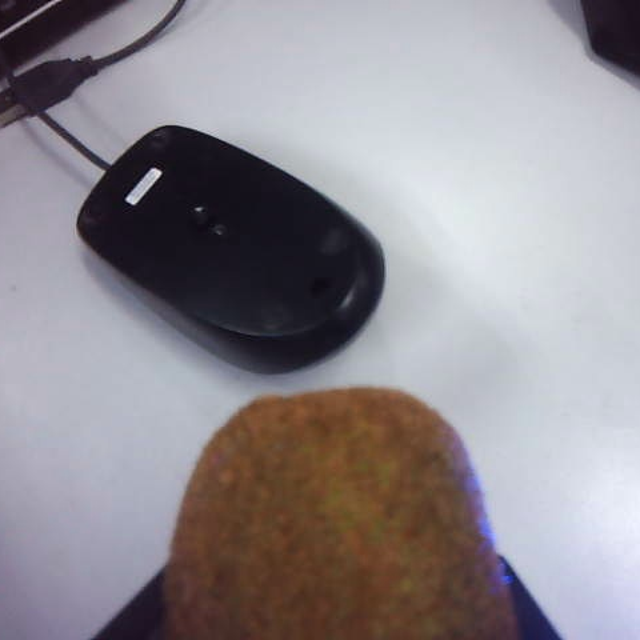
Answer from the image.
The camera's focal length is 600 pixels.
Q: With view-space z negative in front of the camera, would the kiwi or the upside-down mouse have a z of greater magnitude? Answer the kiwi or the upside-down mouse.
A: the upside-down mouse
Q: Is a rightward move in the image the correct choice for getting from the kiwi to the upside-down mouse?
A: no
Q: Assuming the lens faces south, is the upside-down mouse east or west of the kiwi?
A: east
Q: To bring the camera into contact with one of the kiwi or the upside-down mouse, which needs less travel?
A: the kiwi
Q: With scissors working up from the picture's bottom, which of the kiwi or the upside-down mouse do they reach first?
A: the kiwi
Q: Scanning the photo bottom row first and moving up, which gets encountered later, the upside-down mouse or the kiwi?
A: the upside-down mouse
